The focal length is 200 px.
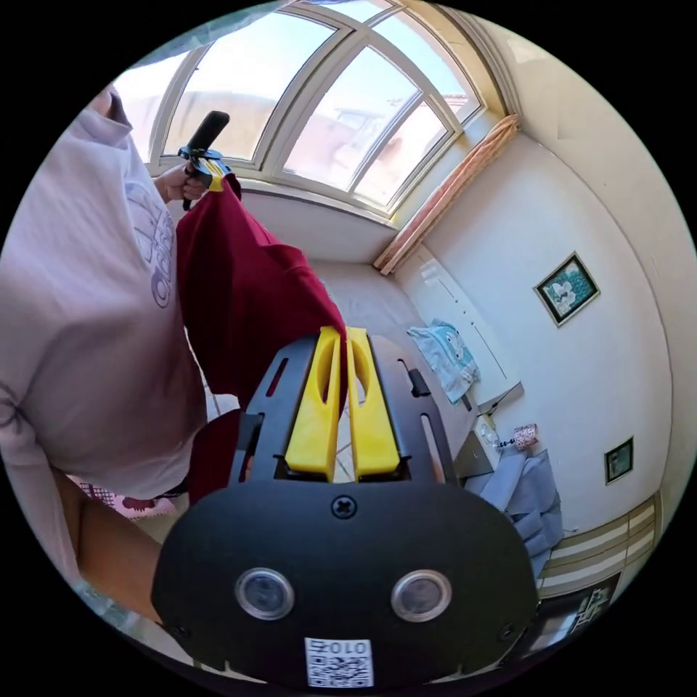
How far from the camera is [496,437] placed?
179.5 centimetres

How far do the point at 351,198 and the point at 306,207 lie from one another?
1.631 ft

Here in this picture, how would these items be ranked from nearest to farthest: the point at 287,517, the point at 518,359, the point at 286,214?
the point at 287,517 → the point at 286,214 → the point at 518,359

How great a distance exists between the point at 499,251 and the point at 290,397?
227.9 cm

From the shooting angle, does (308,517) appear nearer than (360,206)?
Yes

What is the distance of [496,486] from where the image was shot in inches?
53.06

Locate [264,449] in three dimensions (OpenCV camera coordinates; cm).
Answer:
(-2.9, 3.2, 6.2)

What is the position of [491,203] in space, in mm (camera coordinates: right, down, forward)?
(1413, -1489, 1344)

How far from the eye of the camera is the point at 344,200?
1.363 meters

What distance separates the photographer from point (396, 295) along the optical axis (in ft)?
6.722

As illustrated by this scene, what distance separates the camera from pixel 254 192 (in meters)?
0.848

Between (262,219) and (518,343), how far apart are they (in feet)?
7.859

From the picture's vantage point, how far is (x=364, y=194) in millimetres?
1477

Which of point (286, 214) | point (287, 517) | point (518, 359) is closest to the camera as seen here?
point (287, 517)

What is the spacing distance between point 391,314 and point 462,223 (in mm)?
1232

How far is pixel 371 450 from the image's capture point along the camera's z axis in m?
0.063

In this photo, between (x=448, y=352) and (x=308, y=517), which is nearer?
(x=308, y=517)

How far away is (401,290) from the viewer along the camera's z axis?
218.6cm

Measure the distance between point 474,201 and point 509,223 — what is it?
412 millimetres

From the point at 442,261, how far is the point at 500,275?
61.7cm

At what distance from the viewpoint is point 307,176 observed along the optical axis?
1.082m

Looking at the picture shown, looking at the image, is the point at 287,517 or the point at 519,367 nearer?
the point at 287,517

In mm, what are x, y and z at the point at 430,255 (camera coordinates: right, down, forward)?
(900, -1077, 1912)
